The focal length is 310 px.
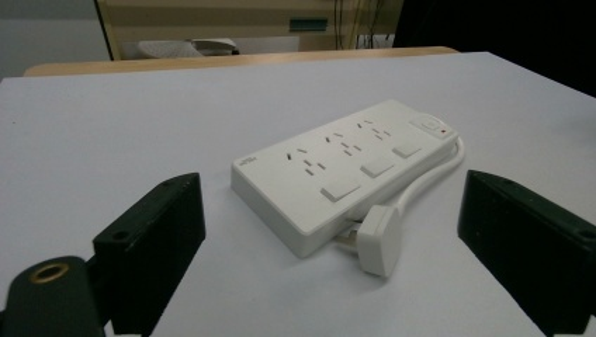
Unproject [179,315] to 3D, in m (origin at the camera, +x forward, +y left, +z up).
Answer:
(0.165, 0.065, -0.080)

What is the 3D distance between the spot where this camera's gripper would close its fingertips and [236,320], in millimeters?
102

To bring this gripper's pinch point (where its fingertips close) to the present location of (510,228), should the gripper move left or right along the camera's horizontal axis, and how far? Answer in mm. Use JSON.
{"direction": "right", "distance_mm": 44}

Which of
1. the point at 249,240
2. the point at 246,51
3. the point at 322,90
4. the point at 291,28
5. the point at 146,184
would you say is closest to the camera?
the point at 249,240

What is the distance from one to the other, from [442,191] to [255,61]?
0.371 meters

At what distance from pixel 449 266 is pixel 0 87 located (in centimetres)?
46.5

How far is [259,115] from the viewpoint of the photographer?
0.337m

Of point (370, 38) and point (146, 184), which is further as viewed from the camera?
point (370, 38)

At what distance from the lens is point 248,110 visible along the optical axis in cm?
34.4

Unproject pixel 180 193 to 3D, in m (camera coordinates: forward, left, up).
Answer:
(0.084, 0.033, -0.007)

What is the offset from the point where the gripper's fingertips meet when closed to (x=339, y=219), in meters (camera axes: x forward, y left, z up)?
(0.092, -0.018, -0.027)

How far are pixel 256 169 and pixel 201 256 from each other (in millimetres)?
72

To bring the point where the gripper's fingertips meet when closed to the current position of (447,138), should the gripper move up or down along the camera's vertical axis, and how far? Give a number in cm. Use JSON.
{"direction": "up", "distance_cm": 3.7}

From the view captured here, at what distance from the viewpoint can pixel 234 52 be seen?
2.003m

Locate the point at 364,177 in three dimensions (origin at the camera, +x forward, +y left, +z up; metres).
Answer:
(0.233, -0.051, -0.007)

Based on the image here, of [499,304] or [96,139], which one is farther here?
[96,139]

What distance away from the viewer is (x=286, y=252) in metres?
0.204

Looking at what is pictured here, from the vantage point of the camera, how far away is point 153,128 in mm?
296

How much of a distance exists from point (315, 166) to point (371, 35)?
1.752 metres

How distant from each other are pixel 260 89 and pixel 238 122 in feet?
0.288

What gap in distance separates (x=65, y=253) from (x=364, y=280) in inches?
7.29

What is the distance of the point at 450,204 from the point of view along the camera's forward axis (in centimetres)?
25.8

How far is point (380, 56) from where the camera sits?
0.601 m

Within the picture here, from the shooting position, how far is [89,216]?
20.7 cm

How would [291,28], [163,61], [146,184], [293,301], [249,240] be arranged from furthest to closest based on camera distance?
[291,28], [163,61], [146,184], [249,240], [293,301]

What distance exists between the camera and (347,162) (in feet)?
0.808

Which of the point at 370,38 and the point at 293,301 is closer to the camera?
the point at 293,301
